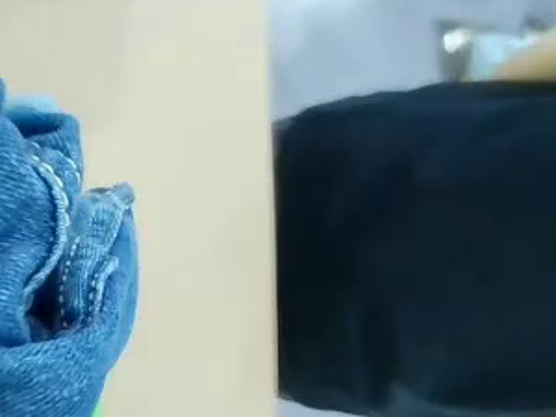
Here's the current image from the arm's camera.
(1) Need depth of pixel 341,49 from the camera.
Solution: 1740 millimetres.
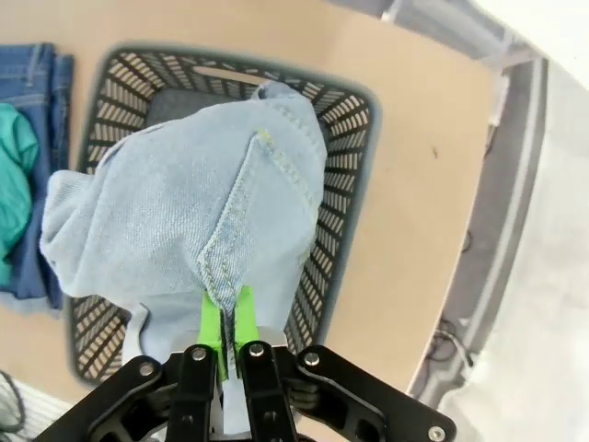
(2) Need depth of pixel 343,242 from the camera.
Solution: 257 millimetres.
